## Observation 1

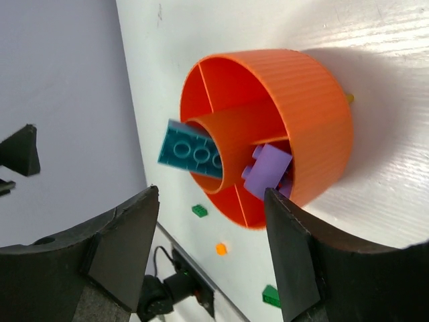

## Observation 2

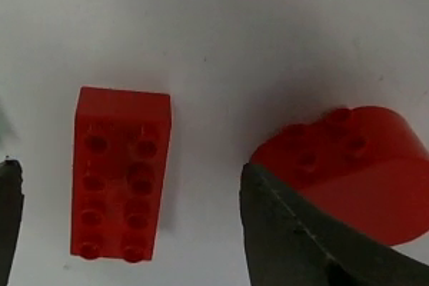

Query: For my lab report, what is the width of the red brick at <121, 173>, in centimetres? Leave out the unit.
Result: 3.1
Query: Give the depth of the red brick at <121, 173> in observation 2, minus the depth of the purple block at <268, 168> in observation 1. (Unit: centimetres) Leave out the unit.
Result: 3.3
